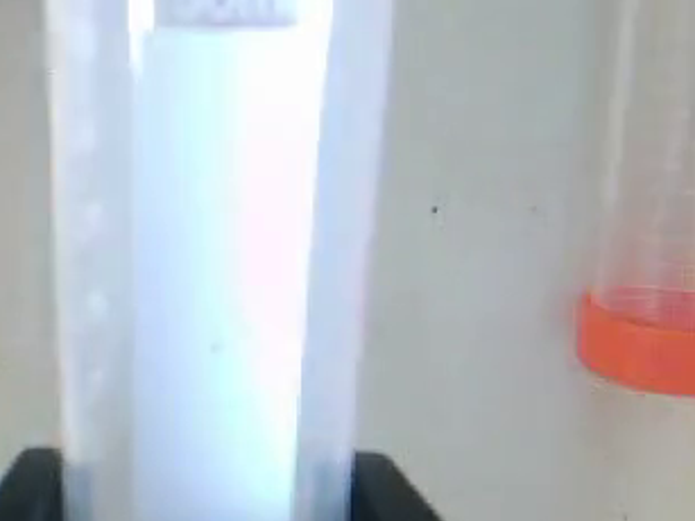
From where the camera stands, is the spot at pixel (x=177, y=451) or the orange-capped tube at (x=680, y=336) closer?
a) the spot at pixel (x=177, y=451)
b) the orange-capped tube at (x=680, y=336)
a) the spot at pixel (x=177, y=451)
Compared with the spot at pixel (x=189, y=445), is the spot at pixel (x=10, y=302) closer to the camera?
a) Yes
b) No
b) No
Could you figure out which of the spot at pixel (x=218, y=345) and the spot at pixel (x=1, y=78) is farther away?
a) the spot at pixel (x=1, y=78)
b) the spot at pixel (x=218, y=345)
a) the spot at pixel (x=1, y=78)
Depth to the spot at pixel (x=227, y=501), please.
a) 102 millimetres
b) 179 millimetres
a) 102 millimetres
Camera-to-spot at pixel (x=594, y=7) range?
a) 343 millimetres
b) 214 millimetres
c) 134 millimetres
b) 214 millimetres
